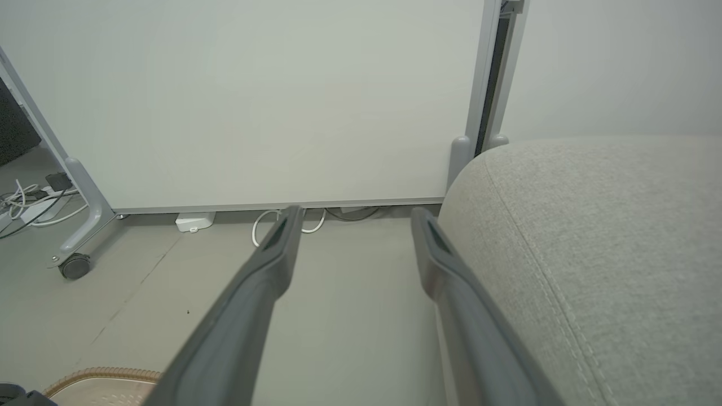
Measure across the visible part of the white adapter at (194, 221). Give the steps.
Actual span ≈ 9.9 cm
Edges: (175, 223), (212, 221)
Span in the image = sqrt((212 - 175)^2 + (223 - 221)^2) = 37 px
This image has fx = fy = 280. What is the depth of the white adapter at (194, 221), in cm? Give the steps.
Depth = focal length * actual span / span in the image = 280 * 9.9 / 37 = 74.9 cm
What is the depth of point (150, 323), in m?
0.550
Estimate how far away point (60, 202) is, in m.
0.952
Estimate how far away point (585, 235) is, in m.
0.193
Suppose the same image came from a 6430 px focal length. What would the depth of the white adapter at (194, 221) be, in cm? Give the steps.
Depth = focal length * actual span / span in the image = 6430 * 9.9 / 37 = 1720.5 cm
